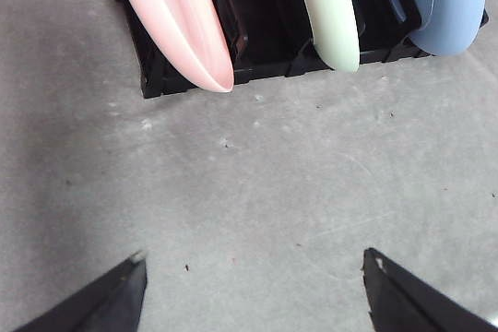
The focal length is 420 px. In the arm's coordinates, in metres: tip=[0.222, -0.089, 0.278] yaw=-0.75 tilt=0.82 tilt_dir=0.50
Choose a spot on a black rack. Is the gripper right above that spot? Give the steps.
Black rack: at (262, 12)
Where the gripper would land: (160, 316)
Error right in the picture ≈ 0.081 m
Error up in the picture ≈ 0.318 m
Picture right, in the arm's axes = (cos(yaw), sin(yaw)) = (cos(-0.75), sin(-0.75)) = (0.732, -0.682)
Picture up, in the arm's axes = (-sin(yaw), cos(yaw)) = (0.682, 0.732)
Move = error right × picture right + error up × picture up = 0.081 × (0.732, -0.682) + 0.318 × (0.682, 0.732) = (0.276, 0.178) m
Target = tip + move = (0.222, -0.089) + (0.276, 0.178) = (0.498, 0.089) m
Distance to move = √(0.276² + 0.178²) = 0.328 m
Lined up (within 0.02 m)? 0.328 ≥ 0.02, so no
